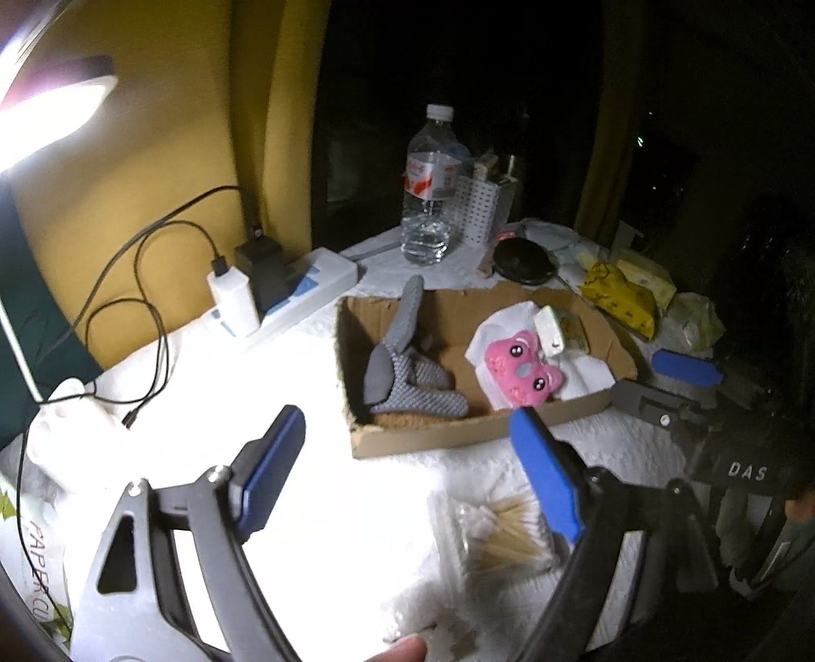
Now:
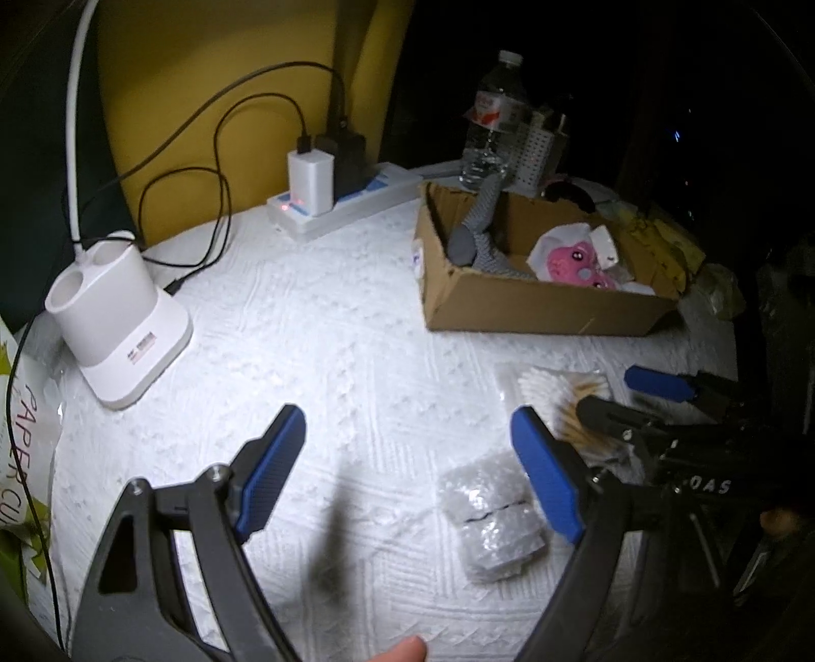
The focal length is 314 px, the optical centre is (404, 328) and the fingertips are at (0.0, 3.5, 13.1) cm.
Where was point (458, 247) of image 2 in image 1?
[374, 378]
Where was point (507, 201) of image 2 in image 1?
[435, 300]
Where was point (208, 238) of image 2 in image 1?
[152, 365]
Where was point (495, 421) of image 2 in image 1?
[422, 546]
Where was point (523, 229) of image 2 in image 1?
[460, 321]
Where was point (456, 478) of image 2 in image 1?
[387, 607]
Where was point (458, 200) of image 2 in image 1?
[381, 308]
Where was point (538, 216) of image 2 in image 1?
[475, 304]
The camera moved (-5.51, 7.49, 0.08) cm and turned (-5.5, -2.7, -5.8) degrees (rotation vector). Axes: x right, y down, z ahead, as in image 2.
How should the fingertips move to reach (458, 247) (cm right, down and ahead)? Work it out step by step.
Same point in image 1: (374, 378)
Lens distortion: small
With the camera's turn undone = (374, 378) rotated by (5.5, 2.7, 5.8) degrees = (386, 345)
Shift in y = 345 - 247 = 98 px
Pixels from centre = 345 - 328 = 17 px
Depth = (focal length * move down - pixels from centre * move ahead) / shift = (314 * 7.49 - 17 * 0.08) / 98 = (2351.86 - 1.36) / 98 = 2350.5 / 98 = 24.0 cm
Right of the camera: about 4.3 cm
Down from the camera: about -6.4 cm
From the fingertips = (right, down, depth) - fingertips = (4.3, -6.4, 24.0) - (0.0, 3.5, 13.1) = (4.3, -9.9, 10.9) cm
Would closing now pinch that exact spot? no
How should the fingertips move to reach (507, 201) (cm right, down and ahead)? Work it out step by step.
Same point in image 1: (435, 300)
Lens distortion: too large to triangulate
Depth: about 27.8 cm
Right of the camera: about 10.1 cm
Down from the camera: about -12.4 cm
From the fingertips = (right, down, depth) - fingertips = (10.1, -12.4, 27.8) - (0.0, 3.5, 13.1) = (10.1, -15.9, 14.7) cm
Would closing now pinch that exact spot? no
